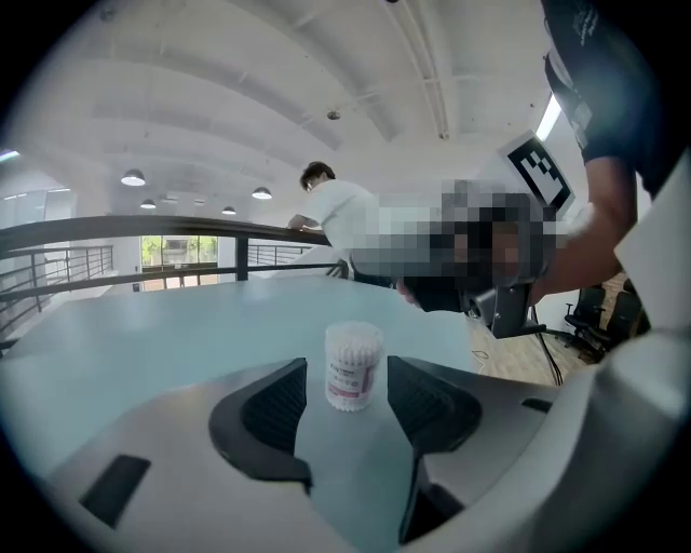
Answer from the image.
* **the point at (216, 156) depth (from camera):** 3.23 m.
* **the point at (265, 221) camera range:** 5.64 m.
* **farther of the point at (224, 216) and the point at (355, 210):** The point at (224, 216).
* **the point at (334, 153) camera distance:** 3.80 m.
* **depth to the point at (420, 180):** 2.86 m.
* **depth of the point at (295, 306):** 0.46 m.
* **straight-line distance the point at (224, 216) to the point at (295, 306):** 7.46 m.
